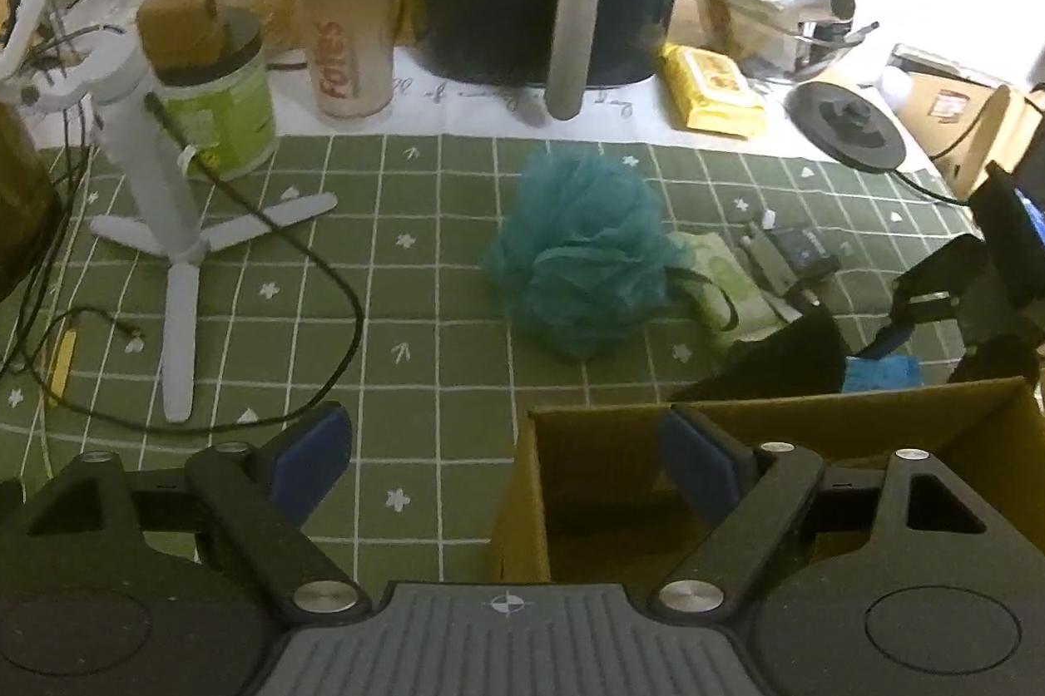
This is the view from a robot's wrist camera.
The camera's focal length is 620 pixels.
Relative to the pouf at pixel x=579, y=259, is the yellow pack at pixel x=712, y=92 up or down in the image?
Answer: up
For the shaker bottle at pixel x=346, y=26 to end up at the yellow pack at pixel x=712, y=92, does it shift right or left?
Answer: right
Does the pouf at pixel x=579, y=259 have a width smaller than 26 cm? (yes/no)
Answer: yes
